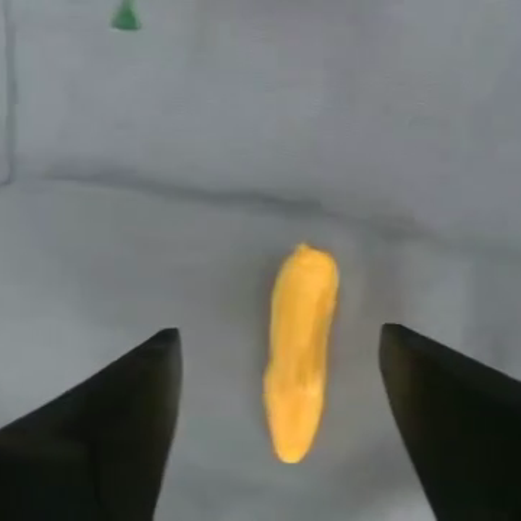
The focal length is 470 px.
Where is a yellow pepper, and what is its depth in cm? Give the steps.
Position in the image: (298, 352)
Edges: (267, 350), (328, 357)
Apparent size = √((328 − 267)² + (357 − 350)²) = 61 px
Physical size ≈ 1.6 cm
Depth = focal length × physical size ÷ apparent size = 470 × 1.6 ÷ 61 = 12.3 cm
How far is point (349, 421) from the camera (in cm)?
13.0
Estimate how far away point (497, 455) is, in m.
0.065
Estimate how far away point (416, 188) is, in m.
0.111
